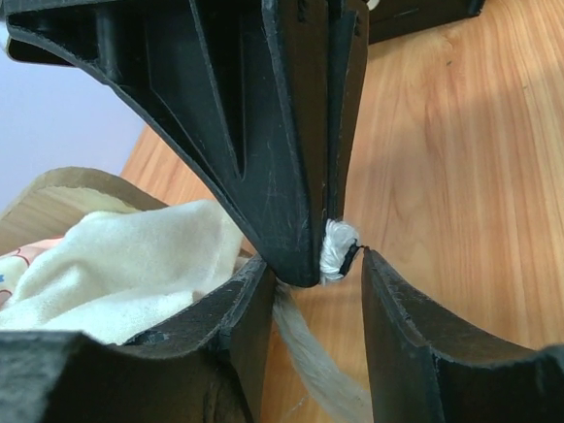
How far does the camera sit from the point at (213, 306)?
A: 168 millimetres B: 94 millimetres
B
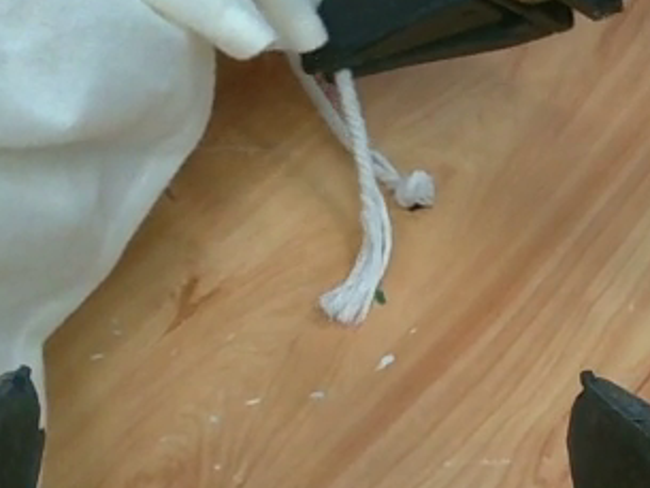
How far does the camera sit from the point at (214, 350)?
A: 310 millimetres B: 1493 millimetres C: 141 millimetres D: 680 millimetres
A
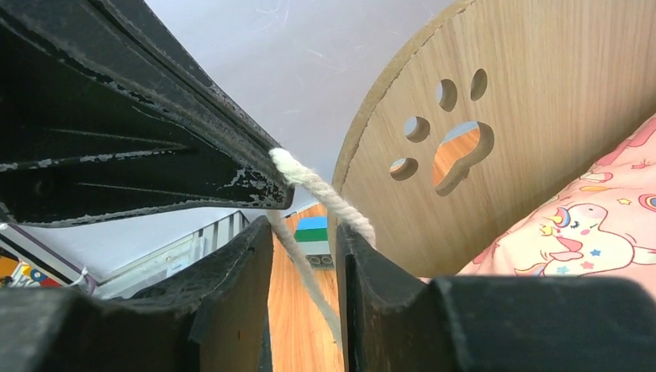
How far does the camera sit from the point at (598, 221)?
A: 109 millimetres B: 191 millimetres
B
